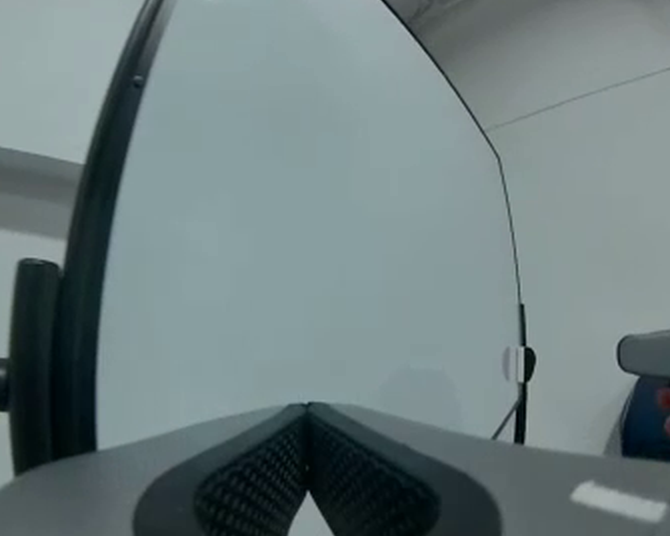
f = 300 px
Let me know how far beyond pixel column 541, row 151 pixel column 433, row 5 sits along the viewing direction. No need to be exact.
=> 0.2 m.
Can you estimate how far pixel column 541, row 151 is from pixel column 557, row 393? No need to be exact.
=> 1.2 m.
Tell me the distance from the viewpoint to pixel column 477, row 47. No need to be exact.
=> 1.6 m.
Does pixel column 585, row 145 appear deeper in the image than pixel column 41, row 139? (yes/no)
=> Yes.
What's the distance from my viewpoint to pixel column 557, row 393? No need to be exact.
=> 1.2 m.
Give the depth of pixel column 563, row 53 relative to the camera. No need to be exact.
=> 1.2 m.
